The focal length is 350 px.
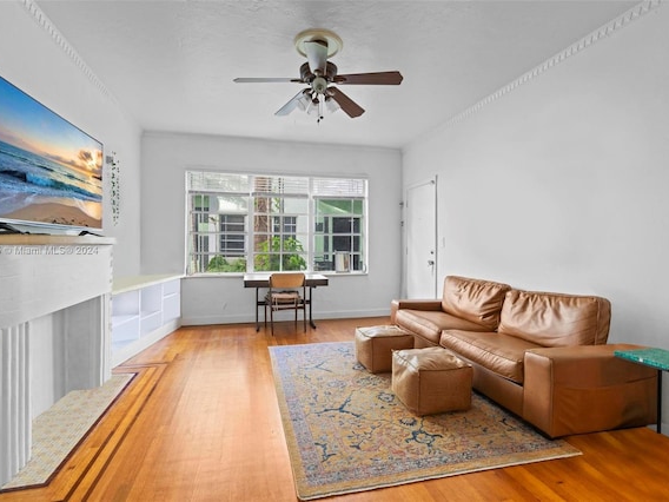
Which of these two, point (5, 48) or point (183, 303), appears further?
point (183, 303)

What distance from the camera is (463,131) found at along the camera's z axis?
433 centimetres

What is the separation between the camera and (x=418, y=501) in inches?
63.4

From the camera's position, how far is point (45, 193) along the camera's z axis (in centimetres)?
218

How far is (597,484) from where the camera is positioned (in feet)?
5.74

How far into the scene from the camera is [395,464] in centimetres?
186

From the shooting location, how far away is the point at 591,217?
2.80 m

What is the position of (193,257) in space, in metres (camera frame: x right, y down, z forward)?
(-2.14, 0.10, 5.21)

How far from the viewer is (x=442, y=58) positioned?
303 centimetres

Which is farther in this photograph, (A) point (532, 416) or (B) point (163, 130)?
(B) point (163, 130)

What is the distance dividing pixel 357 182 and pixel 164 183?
302cm

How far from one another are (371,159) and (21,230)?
479 centimetres

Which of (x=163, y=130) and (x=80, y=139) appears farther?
(x=163, y=130)

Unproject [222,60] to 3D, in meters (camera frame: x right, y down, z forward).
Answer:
(-0.98, -1.65, 3.00)

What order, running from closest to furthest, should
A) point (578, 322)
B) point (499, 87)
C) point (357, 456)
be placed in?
point (357, 456) → point (578, 322) → point (499, 87)

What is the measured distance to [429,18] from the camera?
2484 millimetres

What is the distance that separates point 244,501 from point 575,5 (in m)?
3.54

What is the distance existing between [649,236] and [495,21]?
5.99 ft

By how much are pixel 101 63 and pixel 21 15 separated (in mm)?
862

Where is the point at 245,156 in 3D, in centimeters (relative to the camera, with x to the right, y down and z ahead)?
(-138, -146, 532)

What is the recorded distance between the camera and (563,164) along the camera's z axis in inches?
119

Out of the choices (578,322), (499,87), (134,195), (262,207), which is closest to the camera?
(578,322)

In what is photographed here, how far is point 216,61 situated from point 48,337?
2.57 meters
